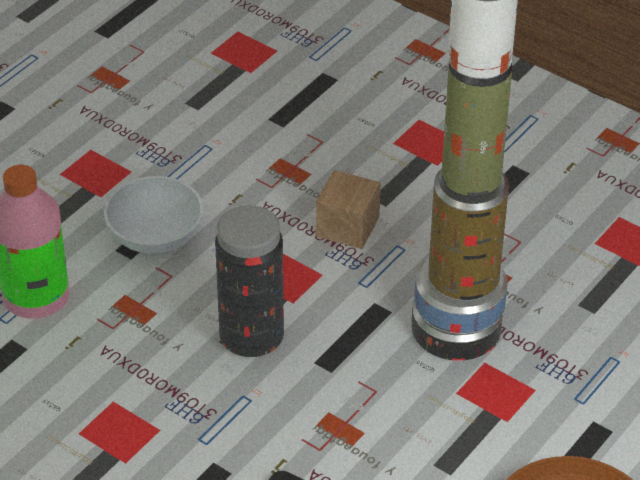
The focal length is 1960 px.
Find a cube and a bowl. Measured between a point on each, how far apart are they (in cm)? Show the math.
Cube: pixel (348, 209), depth ≈ 190.6 cm
Bowl: pixel (153, 214), depth ≈ 196.5 cm
Offset across the image ≈ 19.4 cm
Depth offset = 196.5 - 190.6 = 5.9 cm
Distance = √(offset across the image² + depth offset²) = √(19.4² + 5.9²) = 20.3 cm
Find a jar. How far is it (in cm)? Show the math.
Location: (250, 281)
Opposite edges: (217, 281), (282, 280)
Apparent size = √((282 - 217)² + (281 - 280)²) = 65 px
True size ≈ 5.9 cm
Depth = focal length × true size / apparent size = 1960 × 5.9 / 65 = 177.9 cm
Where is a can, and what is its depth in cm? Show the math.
Location: (475, 132)
Opposite edges: (445, 127), (505, 131)
Apparent size = √((505 - 445)² + (131 - 127)²) = 60 px
True size ≈ 5.1 cm
Depth = focal length × true size / apparent size = 1960 × 5.1 / 60 = 166.6 cm
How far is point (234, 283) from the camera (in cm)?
176.1
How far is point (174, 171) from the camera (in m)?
2.016
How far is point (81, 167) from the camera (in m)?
2.019
